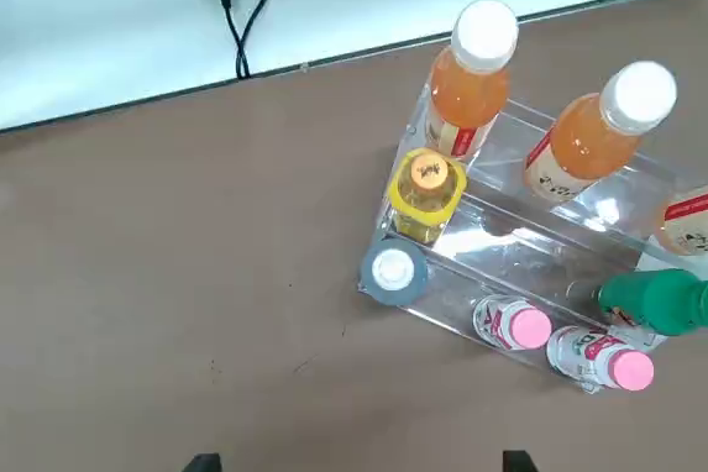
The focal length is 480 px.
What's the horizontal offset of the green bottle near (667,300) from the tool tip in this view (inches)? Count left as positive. -10
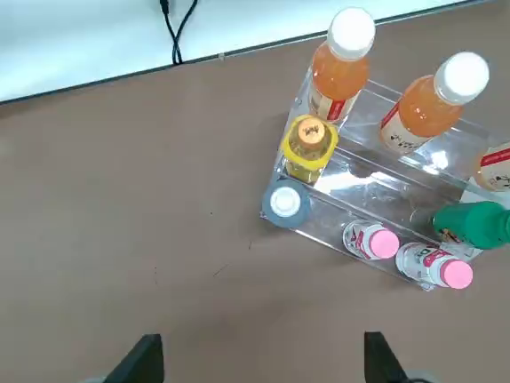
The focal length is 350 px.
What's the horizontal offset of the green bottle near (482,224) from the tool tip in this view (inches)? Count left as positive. -10
